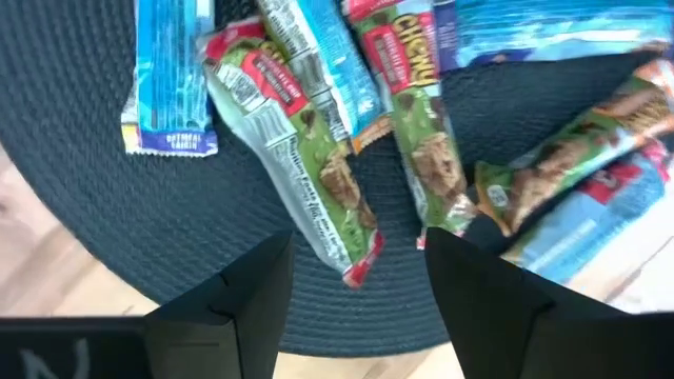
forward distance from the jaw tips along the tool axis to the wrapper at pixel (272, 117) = 50mm
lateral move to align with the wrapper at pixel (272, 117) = left by 37mm
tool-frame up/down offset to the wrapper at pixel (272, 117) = up by 32mm
